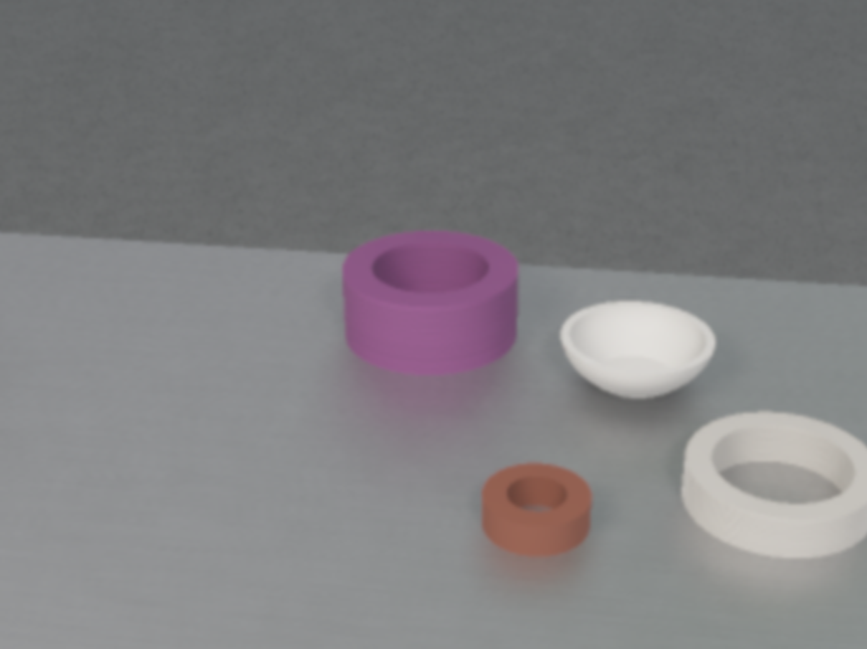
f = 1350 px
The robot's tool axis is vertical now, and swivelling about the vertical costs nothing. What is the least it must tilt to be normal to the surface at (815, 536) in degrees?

90

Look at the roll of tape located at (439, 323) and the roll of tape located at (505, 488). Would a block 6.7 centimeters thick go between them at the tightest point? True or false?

True

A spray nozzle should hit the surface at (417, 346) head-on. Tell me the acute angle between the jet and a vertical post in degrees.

90

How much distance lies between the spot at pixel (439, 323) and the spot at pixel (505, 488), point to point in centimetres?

15.7

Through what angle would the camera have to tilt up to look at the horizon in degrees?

28

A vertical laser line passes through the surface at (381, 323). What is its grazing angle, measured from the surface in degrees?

0

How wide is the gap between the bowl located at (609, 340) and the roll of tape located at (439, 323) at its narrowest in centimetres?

3.8

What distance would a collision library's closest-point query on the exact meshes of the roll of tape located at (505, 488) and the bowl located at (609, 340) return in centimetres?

9.2

